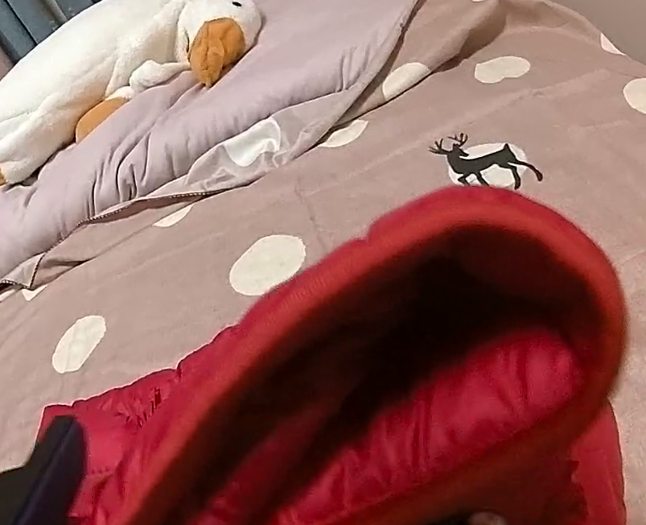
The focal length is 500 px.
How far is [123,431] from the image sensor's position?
27.5cm

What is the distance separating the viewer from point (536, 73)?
45.5cm

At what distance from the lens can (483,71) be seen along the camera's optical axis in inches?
19.59

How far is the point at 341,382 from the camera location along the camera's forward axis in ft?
0.25

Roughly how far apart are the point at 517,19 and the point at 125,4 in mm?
606

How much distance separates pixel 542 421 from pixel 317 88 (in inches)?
21.02

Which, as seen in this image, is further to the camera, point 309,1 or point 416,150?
point 309,1

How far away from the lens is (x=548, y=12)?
522mm

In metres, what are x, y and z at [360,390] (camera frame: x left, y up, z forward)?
(-0.006, -0.020, 0.079)

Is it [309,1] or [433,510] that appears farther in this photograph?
[309,1]

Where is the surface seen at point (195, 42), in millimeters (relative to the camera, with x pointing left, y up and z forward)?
(183, 344, 695)

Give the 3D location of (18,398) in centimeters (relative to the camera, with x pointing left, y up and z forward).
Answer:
(28.4, -12.8, 39.0)

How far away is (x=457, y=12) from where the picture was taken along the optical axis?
541mm

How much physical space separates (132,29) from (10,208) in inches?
13.64

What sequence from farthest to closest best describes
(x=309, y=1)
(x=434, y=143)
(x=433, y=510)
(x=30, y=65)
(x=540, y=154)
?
(x=309, y=1)
(x=30, y=65)
(x=434, y=143)
(x=540, y=154)
(x=433, y=510)

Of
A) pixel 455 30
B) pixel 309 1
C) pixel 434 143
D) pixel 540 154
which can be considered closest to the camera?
pixel 540 154

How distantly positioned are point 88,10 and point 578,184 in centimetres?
79.5

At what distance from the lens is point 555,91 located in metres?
0.42

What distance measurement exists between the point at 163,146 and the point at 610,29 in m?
0.93

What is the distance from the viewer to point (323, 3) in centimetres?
75.6

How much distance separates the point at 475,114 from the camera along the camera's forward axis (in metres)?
0.44

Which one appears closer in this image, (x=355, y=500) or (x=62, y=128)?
(x=355, y=500)

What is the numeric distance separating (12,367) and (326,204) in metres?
0.36
